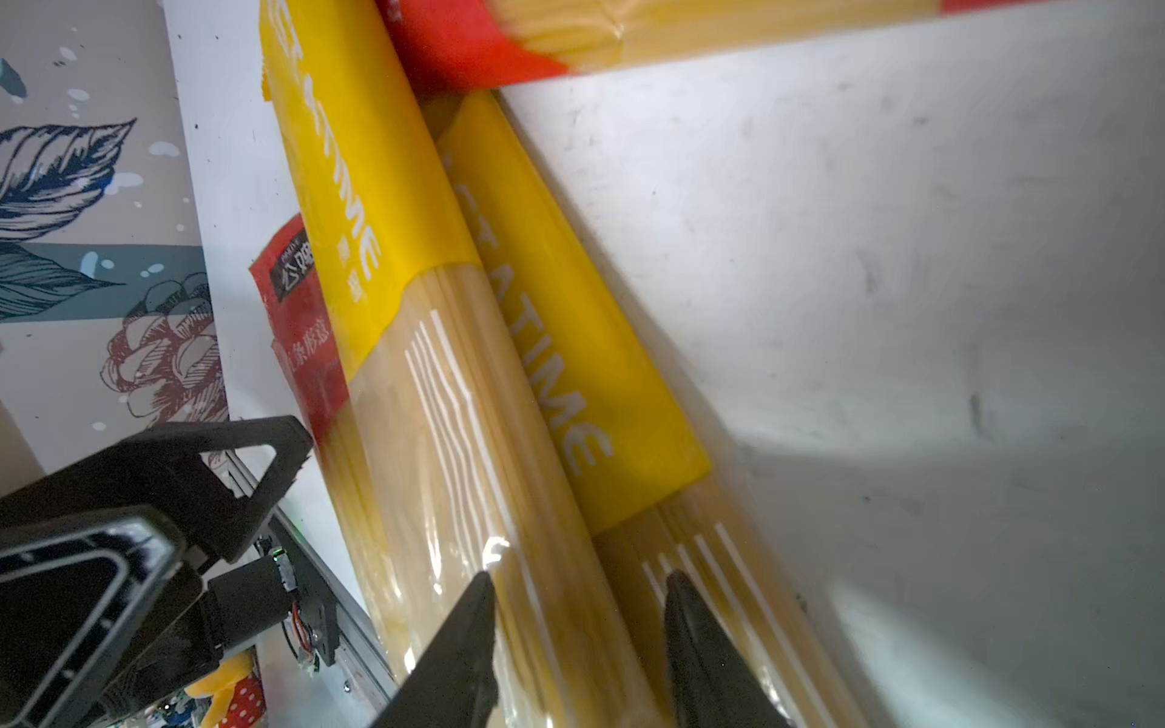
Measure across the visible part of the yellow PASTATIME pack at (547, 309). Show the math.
Actual size ≈ 12.8 cm
Opposite edges: (448, 127), (654, 504)
Apparent size = √((654 − 448)² + (504 − 127)²) = 430 px
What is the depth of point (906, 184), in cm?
7.8
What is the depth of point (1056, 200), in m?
0.07
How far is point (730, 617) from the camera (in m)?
0.10
